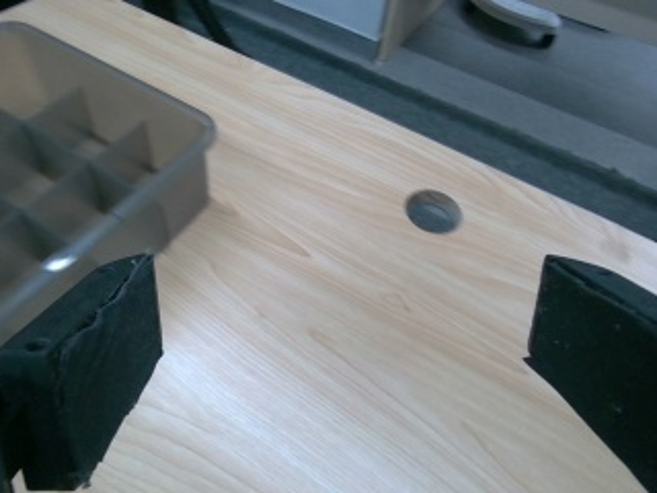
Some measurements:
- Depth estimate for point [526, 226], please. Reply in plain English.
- About 39.4 centimeters.
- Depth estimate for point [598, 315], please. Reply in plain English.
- About 7.8 centimeters.
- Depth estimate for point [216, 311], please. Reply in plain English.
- About 31.2 centimeters.
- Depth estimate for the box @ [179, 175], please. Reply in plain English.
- About 28.7 centimeters.
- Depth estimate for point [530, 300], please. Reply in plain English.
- About 34.9 centimeters.
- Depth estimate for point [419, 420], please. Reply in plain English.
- About 28.5 centimeters.
